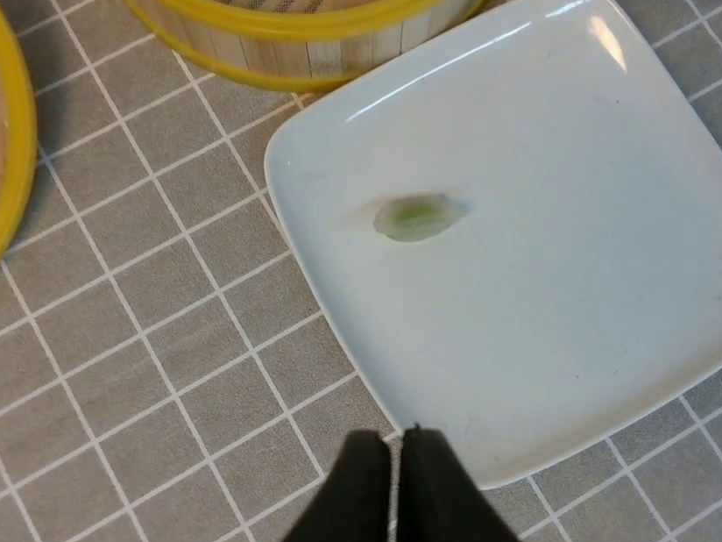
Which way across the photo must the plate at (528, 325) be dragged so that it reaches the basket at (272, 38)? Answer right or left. left
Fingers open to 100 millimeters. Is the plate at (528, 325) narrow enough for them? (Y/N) N
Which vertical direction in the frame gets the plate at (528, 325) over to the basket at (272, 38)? up
